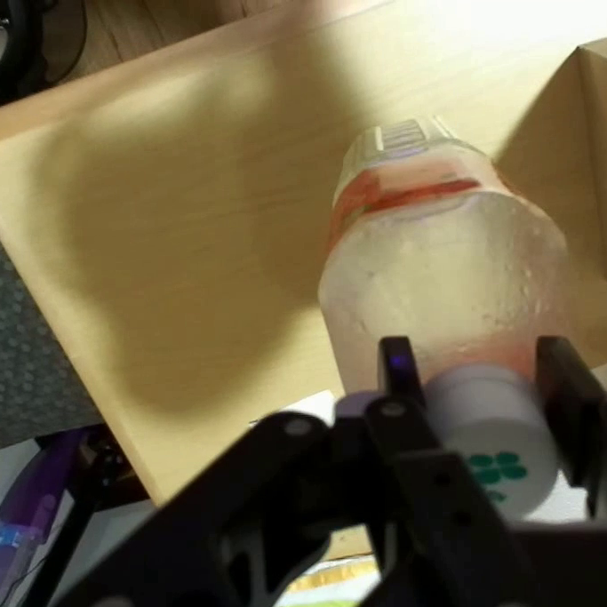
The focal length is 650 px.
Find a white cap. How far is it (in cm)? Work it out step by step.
Position in the image: (485, 407)
Edge pixels: (450, 369), (550, 491)
Apparent size = sqrt((550 - 450)^2 + (491 - 369)^2) = 158 px
Real size: about 3.7 cm
Distance = focal length * real size / apparent size = 650 * 3.7 / 158 = 15.2 cm
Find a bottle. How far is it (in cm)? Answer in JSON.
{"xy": [446, 260], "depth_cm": 18.0}
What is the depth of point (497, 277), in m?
0.18
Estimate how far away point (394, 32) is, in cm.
52.7
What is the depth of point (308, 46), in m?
0.53
